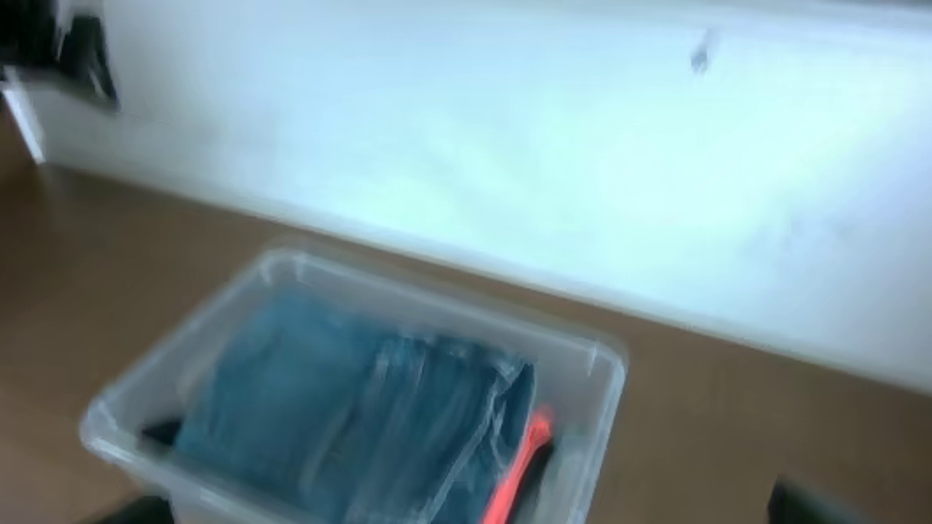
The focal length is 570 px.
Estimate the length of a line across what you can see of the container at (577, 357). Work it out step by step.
True span ≈ 39.6 cm
Edge pixels: (136, 365), (588, 505)
Apparent span = √((588 - 136)² + (505 - 365)²) = 473 px
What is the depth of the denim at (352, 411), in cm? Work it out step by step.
True span ≈ 27.7 cm
Edge pixels: (226, 350), (496, 481)
Apparent span = √((496 - 226)² + (481 - 350)²) = 300 px
Depth = focal length · true span / apparent span = 570 · 27.7 / 300 = 52.6 cm
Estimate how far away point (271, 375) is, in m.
0.537
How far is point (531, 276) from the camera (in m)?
0.829
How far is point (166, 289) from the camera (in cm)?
77.9
